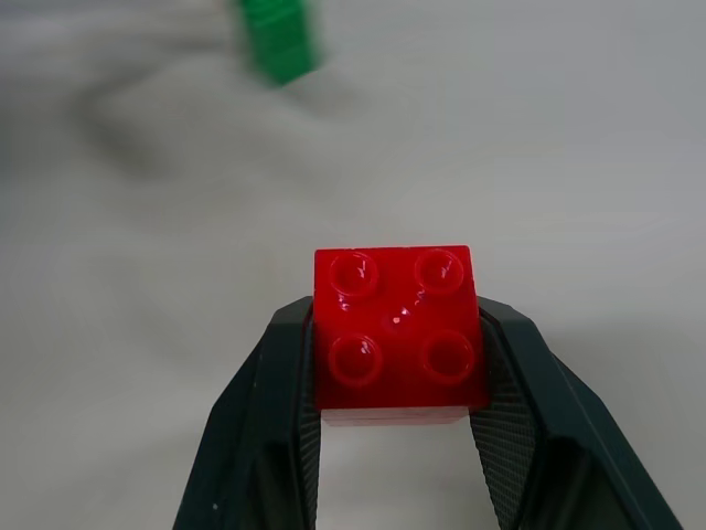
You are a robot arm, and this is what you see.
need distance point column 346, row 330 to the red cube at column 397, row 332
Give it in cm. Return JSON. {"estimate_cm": 0.9}
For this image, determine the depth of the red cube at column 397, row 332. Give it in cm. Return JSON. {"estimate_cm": 7.9}
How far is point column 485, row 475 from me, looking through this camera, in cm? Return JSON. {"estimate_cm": 7.9}
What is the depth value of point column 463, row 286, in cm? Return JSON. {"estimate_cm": 8.1}
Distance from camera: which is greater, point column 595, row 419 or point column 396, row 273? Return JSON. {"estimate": "point column 396, row 273"}
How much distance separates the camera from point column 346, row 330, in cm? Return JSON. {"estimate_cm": 8.0}
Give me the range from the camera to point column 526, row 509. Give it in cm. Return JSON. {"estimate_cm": 6.4}
